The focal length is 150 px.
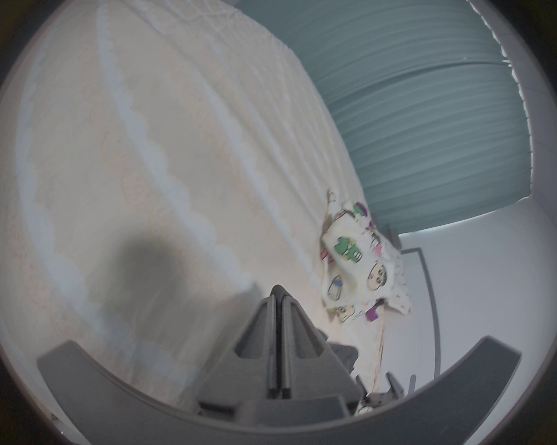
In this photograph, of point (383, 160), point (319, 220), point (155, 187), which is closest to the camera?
point (155, 187)

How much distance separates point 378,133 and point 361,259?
146.2 centimetres

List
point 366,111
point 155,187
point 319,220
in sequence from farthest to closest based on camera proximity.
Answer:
1. point 366,111
2. point 319,220
3. point 155,187

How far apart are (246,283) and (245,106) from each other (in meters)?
0.195

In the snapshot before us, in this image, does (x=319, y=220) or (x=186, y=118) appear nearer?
(x=186, y=118)

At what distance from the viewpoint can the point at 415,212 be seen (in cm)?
132.2

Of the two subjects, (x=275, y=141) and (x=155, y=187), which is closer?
(x=155, y=187)

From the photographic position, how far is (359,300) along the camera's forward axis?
0.611 feet

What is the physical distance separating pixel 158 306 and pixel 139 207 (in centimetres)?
5.6

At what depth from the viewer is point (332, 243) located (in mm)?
225

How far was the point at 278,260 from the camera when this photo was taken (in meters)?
0.148

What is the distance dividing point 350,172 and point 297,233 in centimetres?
73.8

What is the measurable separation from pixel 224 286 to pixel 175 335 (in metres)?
0.046

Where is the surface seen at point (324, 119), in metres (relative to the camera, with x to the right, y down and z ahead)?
(0.205, -0.456, 0.566)

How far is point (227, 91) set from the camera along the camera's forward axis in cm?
13.2

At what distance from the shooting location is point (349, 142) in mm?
1257

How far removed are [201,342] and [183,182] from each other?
10.6 cm

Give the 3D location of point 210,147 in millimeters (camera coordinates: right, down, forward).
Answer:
(-55, -61, 108)

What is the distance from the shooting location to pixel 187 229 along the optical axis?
0.087m

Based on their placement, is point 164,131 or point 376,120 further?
point 376,120

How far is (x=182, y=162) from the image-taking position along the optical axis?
0.090m

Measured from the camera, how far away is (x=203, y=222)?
0.096 metres

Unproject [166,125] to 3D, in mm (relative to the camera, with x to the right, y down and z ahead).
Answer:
(-80, -70, 80)
